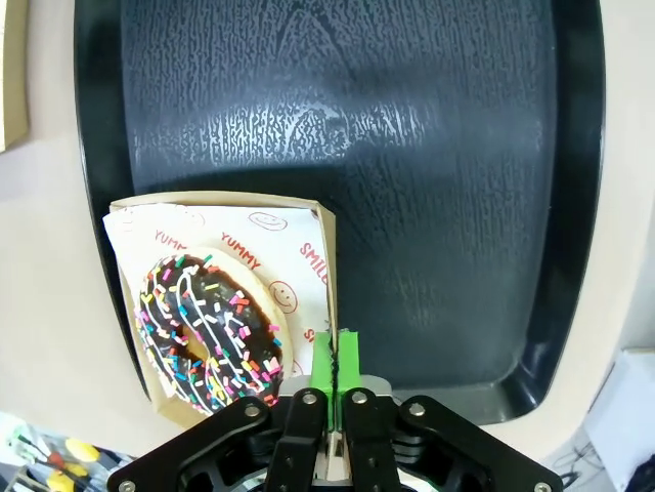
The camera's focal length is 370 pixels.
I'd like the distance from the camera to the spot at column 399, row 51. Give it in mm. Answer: Depth: 169 mm.
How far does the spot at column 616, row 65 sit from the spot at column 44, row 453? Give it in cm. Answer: The distance is about 103.2 cm.
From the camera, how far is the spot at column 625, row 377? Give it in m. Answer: Depth: 1.178 m.
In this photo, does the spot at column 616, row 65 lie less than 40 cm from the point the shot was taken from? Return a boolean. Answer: True
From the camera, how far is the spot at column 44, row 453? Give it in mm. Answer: 540 mm, roughly.
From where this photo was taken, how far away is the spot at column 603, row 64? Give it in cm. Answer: Maybe 13.7 cm.
